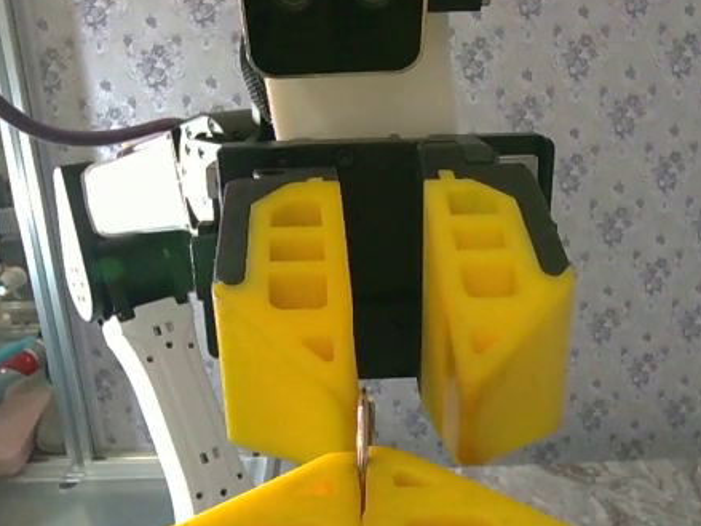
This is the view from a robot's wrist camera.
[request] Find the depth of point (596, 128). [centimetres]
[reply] Around 70.2 centimetres.
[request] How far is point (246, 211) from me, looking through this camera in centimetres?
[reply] That's 13.5 centimetres.
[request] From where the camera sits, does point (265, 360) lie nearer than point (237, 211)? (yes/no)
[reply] yes
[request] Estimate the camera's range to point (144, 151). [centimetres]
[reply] 38.3 centimetres, roughly.
